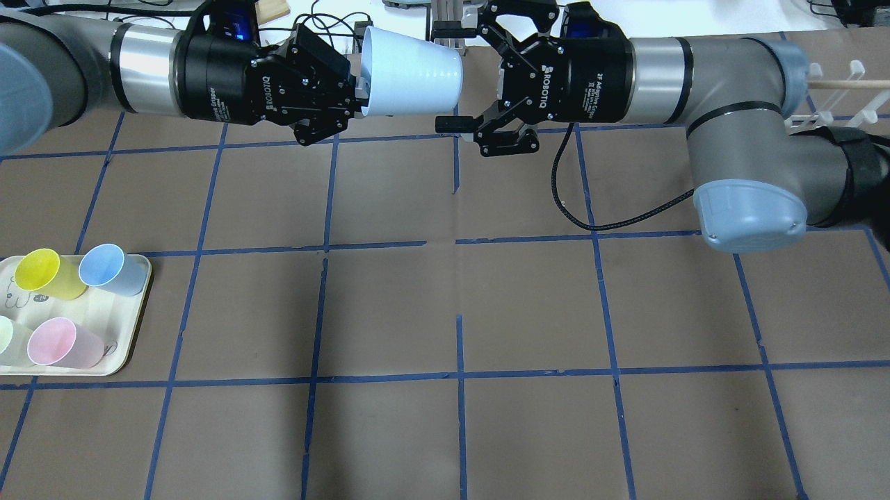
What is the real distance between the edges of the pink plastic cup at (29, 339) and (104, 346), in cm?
10.1
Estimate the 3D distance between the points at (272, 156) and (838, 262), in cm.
105.7
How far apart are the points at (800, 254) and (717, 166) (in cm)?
59.4
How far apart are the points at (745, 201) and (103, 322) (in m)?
0.979
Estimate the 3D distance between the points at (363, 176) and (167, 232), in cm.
38.6
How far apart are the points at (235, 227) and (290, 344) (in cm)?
26.2
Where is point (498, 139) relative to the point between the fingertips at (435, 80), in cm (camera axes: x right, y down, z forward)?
6.4, 4.3, 5.2
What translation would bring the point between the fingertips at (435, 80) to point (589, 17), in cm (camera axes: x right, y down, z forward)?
15.0, -7.0, 2.2
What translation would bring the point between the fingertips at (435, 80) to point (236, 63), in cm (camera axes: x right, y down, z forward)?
-16.8, 0.0, -4.2
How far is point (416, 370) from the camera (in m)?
0.794
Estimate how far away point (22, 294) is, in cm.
87.7
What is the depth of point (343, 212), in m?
0.920
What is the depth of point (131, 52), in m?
0.396
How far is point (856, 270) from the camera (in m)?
0.829
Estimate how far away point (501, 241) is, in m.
0.877
